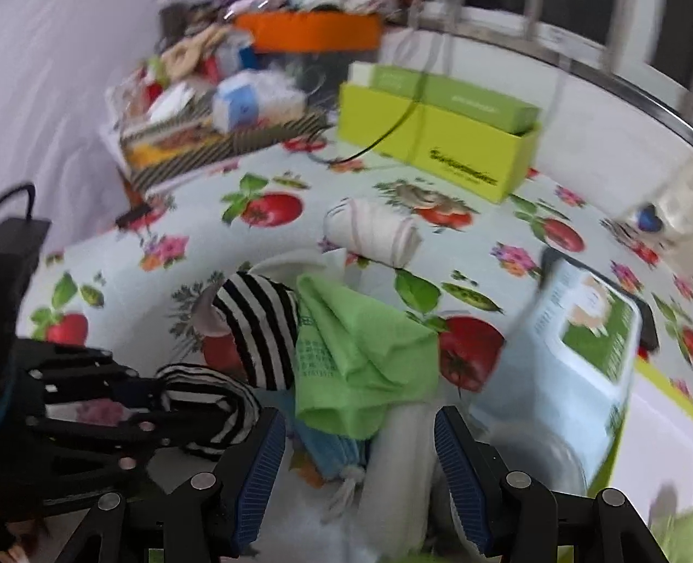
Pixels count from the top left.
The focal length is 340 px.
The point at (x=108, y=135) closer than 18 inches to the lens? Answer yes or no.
No
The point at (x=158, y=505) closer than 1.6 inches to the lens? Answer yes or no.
No
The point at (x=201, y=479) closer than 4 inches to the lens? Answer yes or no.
Yes
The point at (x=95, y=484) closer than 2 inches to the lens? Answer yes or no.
No
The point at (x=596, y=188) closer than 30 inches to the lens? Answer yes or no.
Yes
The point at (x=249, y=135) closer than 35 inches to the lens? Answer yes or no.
Yes
